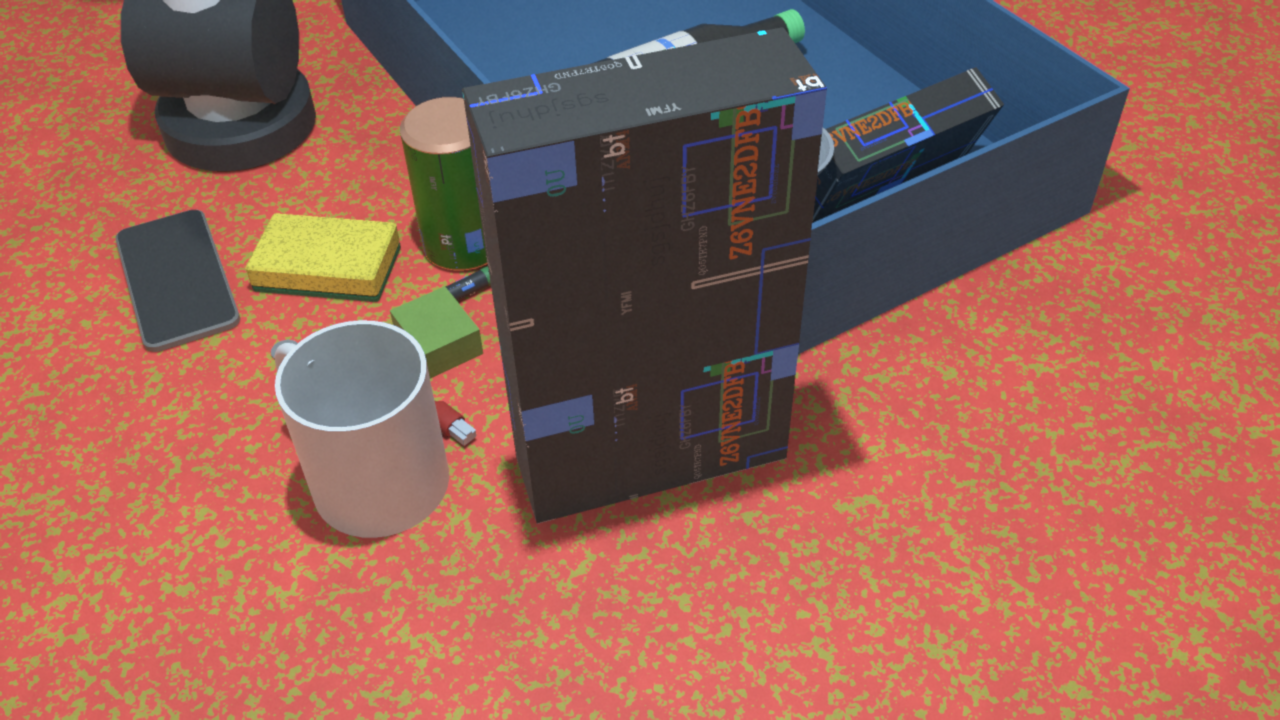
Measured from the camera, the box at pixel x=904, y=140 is 92.7 centimeters away.
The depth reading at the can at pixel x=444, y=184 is 90.1 centimeters.
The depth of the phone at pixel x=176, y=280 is 95.5 centimeters.
